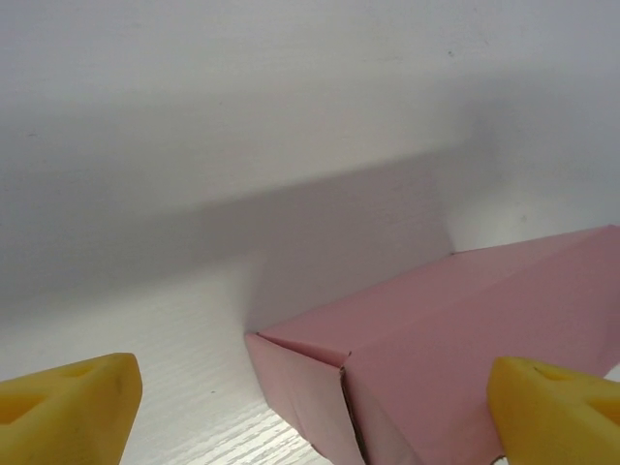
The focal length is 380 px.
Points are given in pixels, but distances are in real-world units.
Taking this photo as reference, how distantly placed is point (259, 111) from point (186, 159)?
4.9 centimetres

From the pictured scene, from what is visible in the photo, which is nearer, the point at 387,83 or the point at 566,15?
the point at 387,83

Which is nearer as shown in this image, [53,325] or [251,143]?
[53,325]

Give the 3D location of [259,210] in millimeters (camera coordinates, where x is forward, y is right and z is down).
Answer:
(202, -25, -12)

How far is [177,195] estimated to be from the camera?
7.33 inches

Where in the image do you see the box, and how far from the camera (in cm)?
(455,349), 10.9 cm

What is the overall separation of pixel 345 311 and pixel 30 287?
134 millimetres

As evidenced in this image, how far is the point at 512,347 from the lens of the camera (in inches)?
4.45

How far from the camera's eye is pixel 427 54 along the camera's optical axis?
26.7 centimetres

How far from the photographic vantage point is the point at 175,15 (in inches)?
7.75

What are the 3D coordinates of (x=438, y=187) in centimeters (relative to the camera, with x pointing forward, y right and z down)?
(25.5, 8.8, -3.0)

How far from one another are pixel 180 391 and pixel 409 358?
119 mm

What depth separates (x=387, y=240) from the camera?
23.3 cm

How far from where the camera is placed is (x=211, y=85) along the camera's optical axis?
0.657 ft

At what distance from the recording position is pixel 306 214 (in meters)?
0.21

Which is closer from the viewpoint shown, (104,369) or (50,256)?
(104,369)

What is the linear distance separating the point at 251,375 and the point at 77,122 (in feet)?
0.48

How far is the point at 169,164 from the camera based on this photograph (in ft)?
0.61
